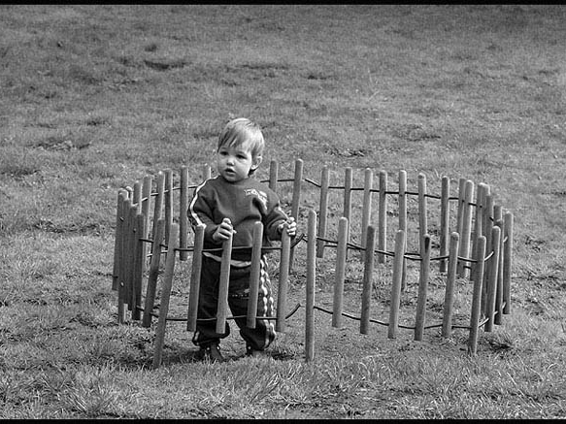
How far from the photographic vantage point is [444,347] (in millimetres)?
11579

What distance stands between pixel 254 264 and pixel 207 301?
0.85 metres

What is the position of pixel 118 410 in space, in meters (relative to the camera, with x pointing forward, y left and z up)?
(8.95, 0.84, -1.01)

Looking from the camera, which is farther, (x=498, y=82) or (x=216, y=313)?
(x=498, y=82)

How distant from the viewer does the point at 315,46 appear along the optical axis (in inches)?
1358

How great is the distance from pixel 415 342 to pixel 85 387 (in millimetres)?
3024

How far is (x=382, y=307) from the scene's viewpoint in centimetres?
1328

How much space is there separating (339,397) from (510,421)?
1.11 meters

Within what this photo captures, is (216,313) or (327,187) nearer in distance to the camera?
(216,313)

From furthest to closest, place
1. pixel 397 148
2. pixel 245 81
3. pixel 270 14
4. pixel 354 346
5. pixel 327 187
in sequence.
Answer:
pixel 270 14 → pixel 245 81 → pixel 397 148 → pixel 327 187 → pixel 354 346

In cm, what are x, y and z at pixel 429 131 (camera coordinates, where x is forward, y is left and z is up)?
(2400, -200, 110)

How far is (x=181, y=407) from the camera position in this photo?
9098 mm

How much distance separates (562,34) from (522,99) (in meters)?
9.69

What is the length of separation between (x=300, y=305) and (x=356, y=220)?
4.87 metres

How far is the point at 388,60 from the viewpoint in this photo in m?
32.5

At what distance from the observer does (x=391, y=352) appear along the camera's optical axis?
37.2 ft

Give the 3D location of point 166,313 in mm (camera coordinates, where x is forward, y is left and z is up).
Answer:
(10325, 684, -599)

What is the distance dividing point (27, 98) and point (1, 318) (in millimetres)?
15057

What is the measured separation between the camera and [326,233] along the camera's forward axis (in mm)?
16669

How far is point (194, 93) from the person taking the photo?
27.6 metres

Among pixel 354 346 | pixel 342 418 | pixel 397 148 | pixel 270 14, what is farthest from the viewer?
pixel 270 14

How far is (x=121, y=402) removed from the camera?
9100 mm

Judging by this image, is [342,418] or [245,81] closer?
[342,418]
